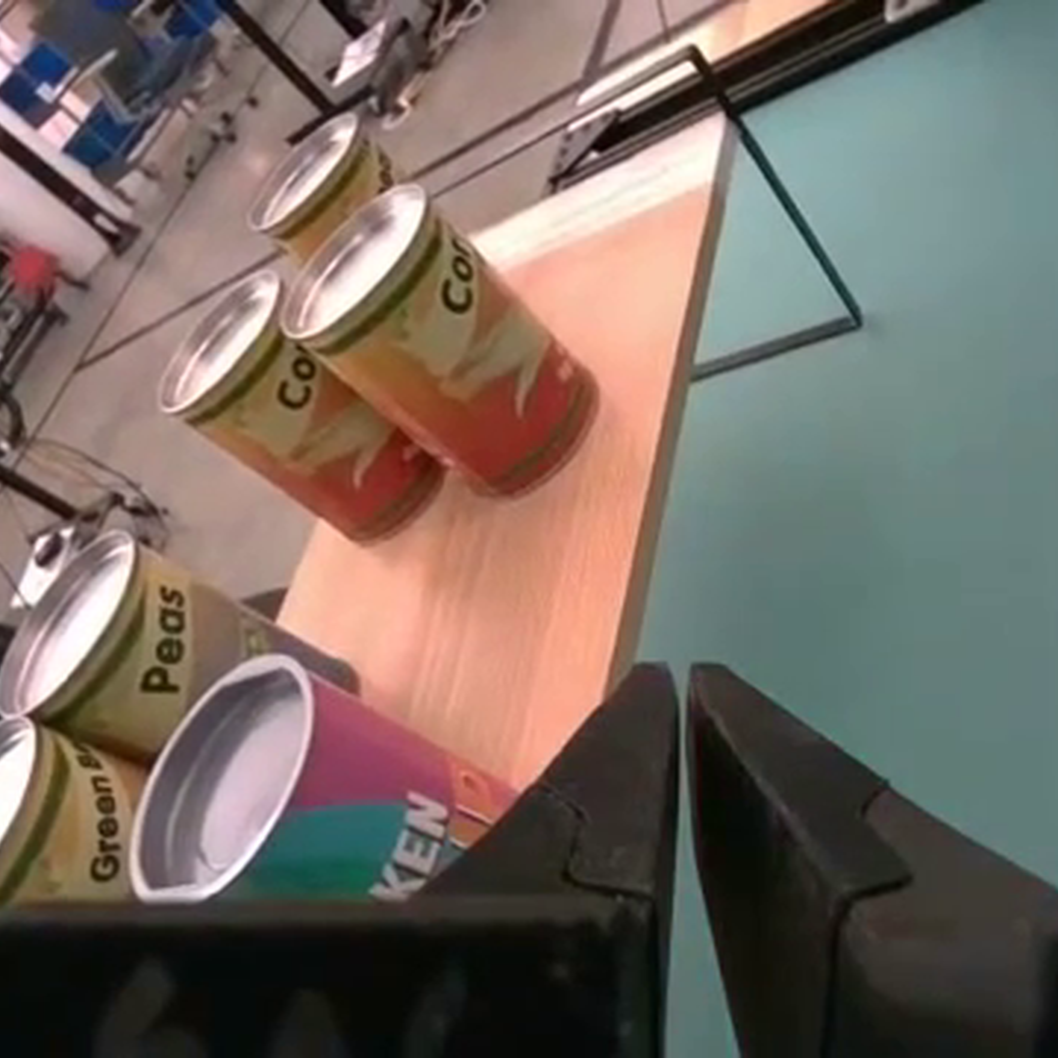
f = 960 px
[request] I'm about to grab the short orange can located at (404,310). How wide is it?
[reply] 6.1 cm
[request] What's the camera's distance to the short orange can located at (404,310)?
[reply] 30.4 cm
